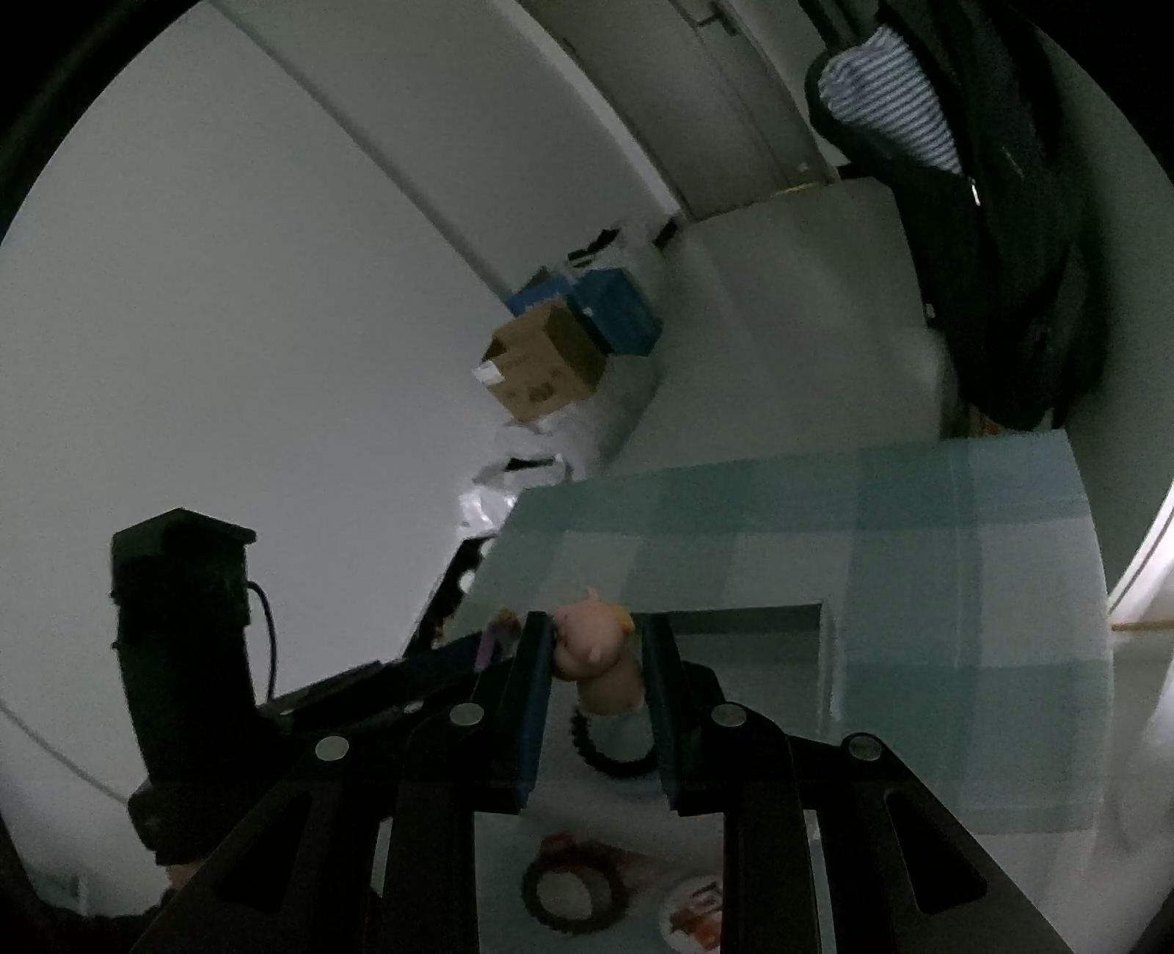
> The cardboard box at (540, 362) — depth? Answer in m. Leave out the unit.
1.050
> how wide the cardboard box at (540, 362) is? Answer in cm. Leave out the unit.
28.3
